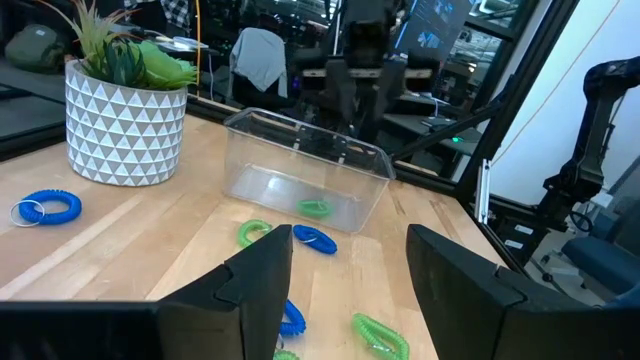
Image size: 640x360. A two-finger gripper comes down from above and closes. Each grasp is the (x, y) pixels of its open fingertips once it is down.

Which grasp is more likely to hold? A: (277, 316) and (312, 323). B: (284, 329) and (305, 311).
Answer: A

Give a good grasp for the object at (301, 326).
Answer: [[277, 319], [314, 330]]

